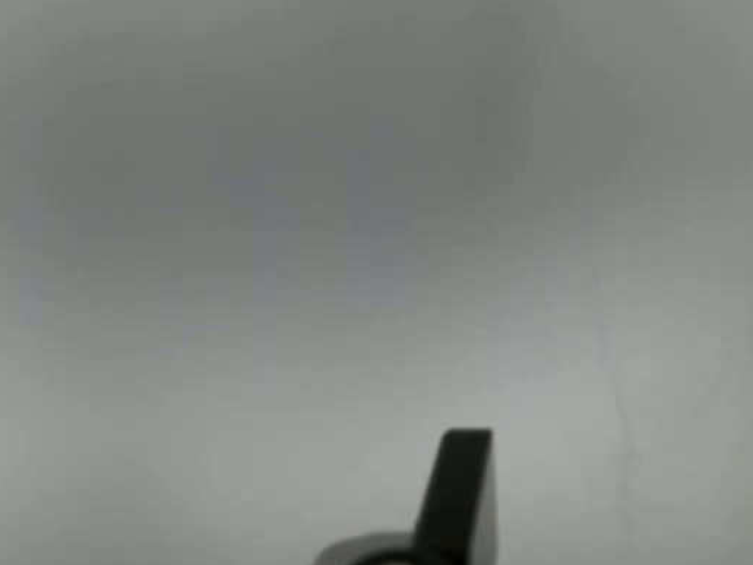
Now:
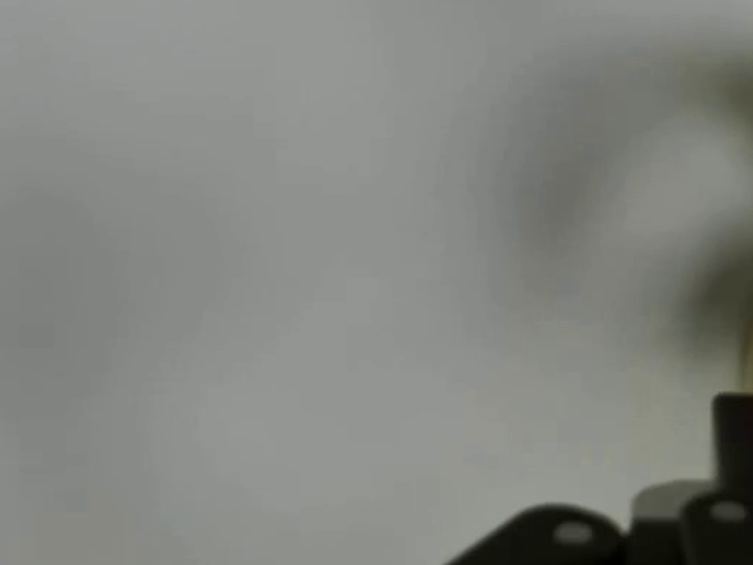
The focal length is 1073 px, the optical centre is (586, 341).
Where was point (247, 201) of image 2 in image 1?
[642, 214]
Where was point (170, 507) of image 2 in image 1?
[547, 479]
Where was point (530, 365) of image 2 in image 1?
out of view
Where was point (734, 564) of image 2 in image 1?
on the gripper
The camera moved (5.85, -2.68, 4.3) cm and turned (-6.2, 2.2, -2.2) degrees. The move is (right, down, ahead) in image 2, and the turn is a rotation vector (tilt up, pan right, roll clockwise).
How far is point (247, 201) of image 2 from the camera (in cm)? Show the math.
In image 1: (642, 214)
Lens distortion: small
With the camera's turn undone = (642, 214) rotated by (6.2, -2.2, 2.2) degrees = (609, 96)
Shift in x = 609 - 247 = 362 px
Pixels from centre = 609 - 586 = 23 px
Depth = (focal length * move right - pixels from centre * move ahead) / shift = (1073 * 5.85 - 23 * 4.3) / 362 = (6277.05 - 98.9) / 362 = 6178.15 / 362 = 17.1 cm
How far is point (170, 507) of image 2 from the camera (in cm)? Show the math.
In image 1: (547, 479)
Lens distortion: small
With the camera's turn undone = (547, 479) rotated by (6.2, -2.2, 2.2) degrees = (503, 360)
Shift in x = 503 - 170 = 333 px
Pixels from centre = 503 - 586 = -83 px
Depth = (focal length * move right - pixels from centre * move ahead) / shift = (1073 * 5.85 - (-83) * 4.3) / 333 = (6277.05 - (-356.9)) / 333 = 6633.95 / 333 = 19.9 cm
